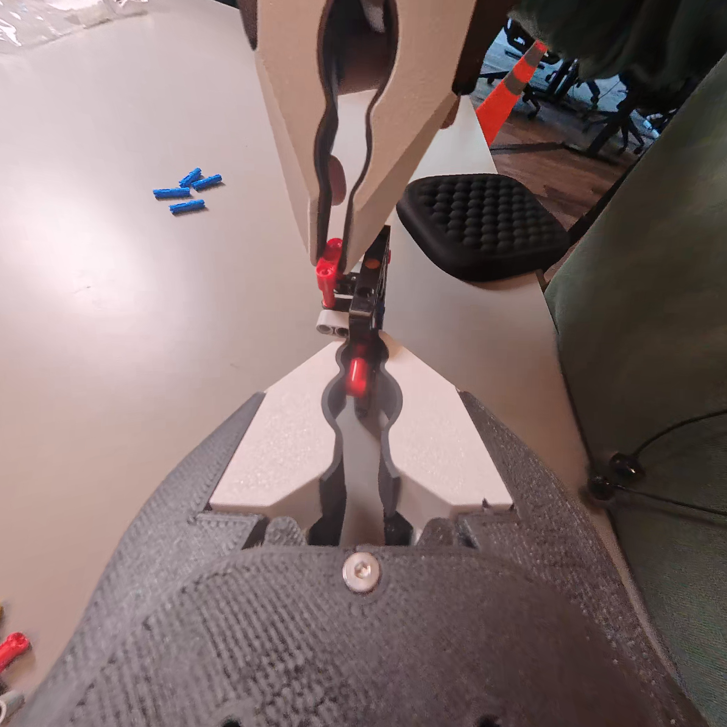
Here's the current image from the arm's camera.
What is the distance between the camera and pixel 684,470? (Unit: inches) Looks like 6.0 inches.
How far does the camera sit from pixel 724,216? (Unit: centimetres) It's 16.1 centimetres away.
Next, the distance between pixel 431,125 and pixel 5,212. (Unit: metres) Close to 0.254 metres.
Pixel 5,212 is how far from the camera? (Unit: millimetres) Somewhere near 184 millimetres.
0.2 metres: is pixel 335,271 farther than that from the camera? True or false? False
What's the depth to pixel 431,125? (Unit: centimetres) The depth is 9.7 centimetres.
